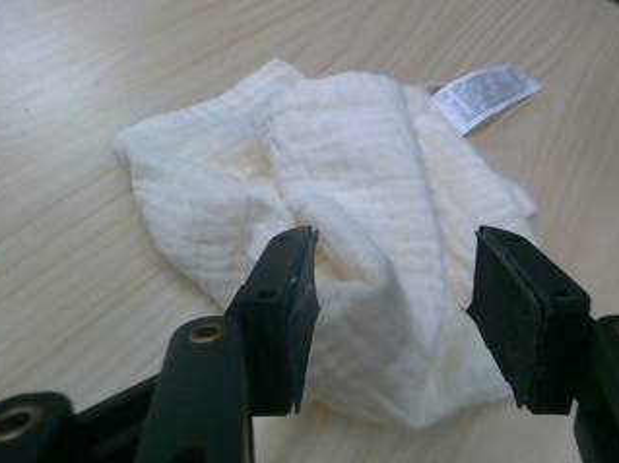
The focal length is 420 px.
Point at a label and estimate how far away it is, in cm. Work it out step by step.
Location: (493, 88)
Opposite edges: (474, 72), (497, 111)
Apparent size = sqrt((497 - 474)^2 + (111 - 72)^2) = 45 px
Actual size: about 2.8 cm
Depth = focal length * actual size / apparent size = 420 * 2.8 / 45 = 26.1 cm
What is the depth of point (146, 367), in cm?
14.5
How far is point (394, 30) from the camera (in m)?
0.287
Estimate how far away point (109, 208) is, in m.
0.174
